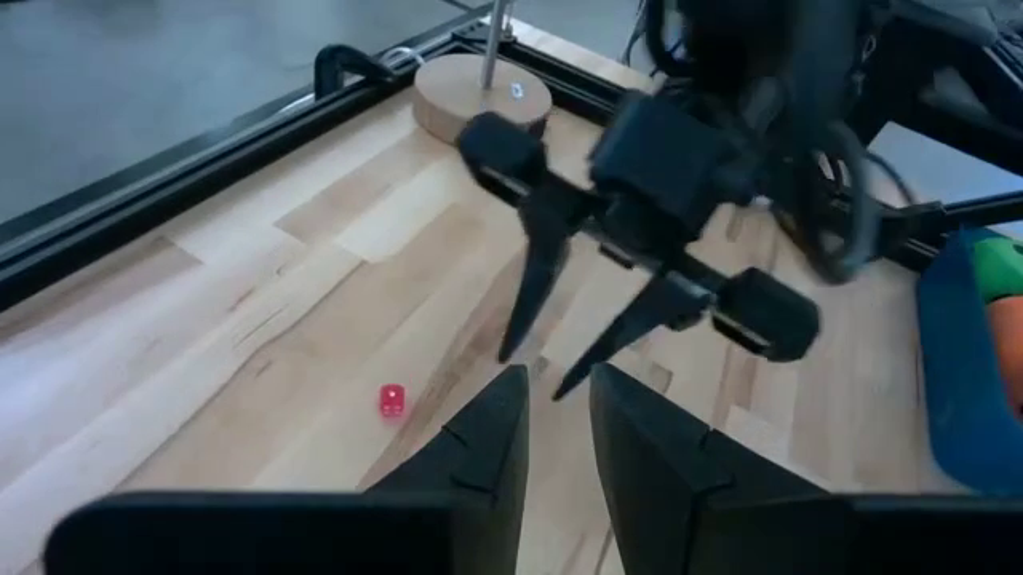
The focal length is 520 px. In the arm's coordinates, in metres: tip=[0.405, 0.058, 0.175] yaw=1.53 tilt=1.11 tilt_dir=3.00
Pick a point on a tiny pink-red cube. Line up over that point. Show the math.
Tiny pink-red cube: pixel (394, 401)
Going straight down, the gripper lands: below the image
Offset right in the image ≈ -0.046 m
Offset up in the image ≈ 0.100 m
Image right, in the arm's axes = (cos(yaw), sin(yaw)) = (cos(1.53), sin(1.53)) = (0.041, 0.999)
Image up, in the arm's axes = (-sin(yaw), cos(yaw)) = (-0.999, 0.041)
Move = offset right × image right + offset up × image up = -0.046 × (0.041, 0.999) + 0.100 × (-0.999, 0.041) = (-0.102, -0.042) m
New position = tip + move = (0.405, 0.058) + (-0.102, -0.042) = (0.303, 0.016) m
Length of the move = √((-0.102)² + (-0.042)²) = 0.110 m
Lined up before moving (within 0.02 m)? 0.110 ≥ 0.02, so no
